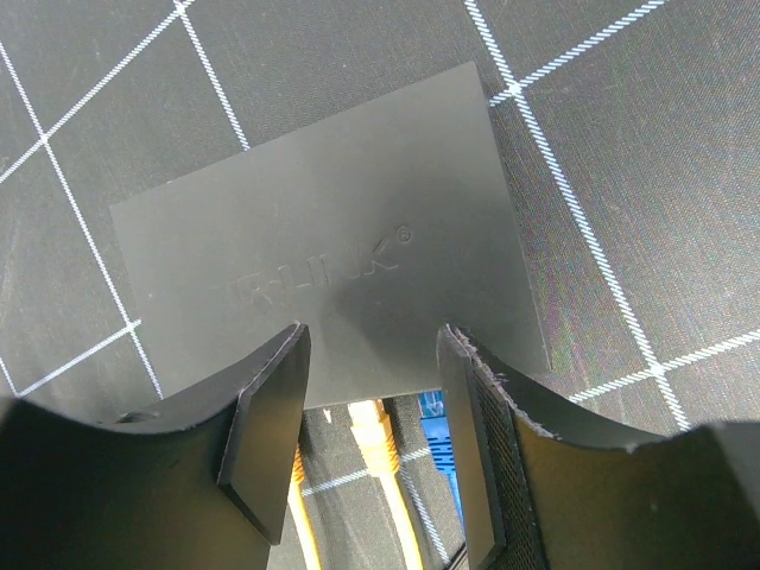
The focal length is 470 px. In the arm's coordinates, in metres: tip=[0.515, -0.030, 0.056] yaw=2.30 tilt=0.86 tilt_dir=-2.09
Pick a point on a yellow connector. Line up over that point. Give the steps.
Yellow connector: at (373, 434)
Where the gripper would land: (383, 335)
Error right in the image ≈ -0.009 m
Error up in the image ≈ -0.042 m
Image right, in the arm's axes = (cos(yaw), sin(yaw)) = (cos(2.30), sin(2.30)) = (-0.666, 0.746)
Image up, in the arm's axes = (-sin(yaw), cos(yaw)) = (-0.746, -0.666)
Move = error right × image right + error up × image up = -0.009 × (-0.666, 0.746) + (-0.042) × (-0.746, -0.666) = (0.037, 0.021) m
Target = tip + move = (0.515, -0.030) + (0.037, 0.021) = (0.552, -0.009) m
Length of the move = √(0.037² + 0.021²) = 0.043 m
Already lined up (within 0.02 m)? 0.043 ≥ 0.02, so no
